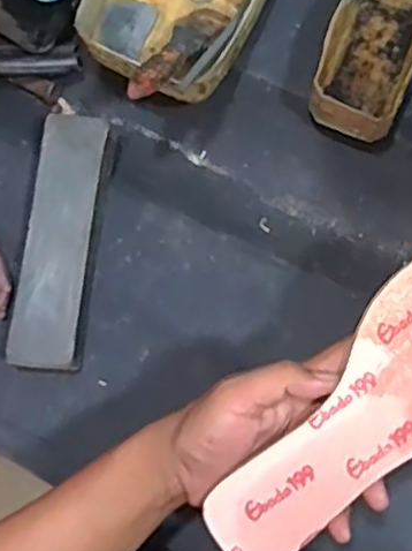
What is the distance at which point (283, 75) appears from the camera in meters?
0.62

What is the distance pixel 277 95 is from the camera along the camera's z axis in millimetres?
623

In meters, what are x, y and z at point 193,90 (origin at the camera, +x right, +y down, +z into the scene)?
(-0.009, -0.144, 0.566)

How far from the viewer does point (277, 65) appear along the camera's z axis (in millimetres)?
619

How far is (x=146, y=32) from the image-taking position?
624 mm

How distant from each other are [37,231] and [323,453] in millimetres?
276

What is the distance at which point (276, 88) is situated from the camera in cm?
62.1

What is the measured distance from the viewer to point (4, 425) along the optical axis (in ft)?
2.02

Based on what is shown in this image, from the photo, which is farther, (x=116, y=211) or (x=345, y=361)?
(x=116, y=211)

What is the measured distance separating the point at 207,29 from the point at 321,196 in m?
0.17

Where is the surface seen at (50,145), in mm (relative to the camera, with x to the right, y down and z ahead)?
(-123, -105, 597)

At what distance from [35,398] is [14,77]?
275 mm

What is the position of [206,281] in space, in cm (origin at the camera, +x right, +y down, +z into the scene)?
(0.1, 0.3, 59.6)

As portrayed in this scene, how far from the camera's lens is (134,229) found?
0.61 metres

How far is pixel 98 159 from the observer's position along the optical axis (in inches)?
23.30

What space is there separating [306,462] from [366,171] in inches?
10.71

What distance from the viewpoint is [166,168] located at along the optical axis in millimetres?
653

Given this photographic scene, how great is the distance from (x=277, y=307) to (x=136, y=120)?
21.9cm

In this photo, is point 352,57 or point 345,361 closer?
point 345,361

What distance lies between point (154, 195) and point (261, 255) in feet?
0.35
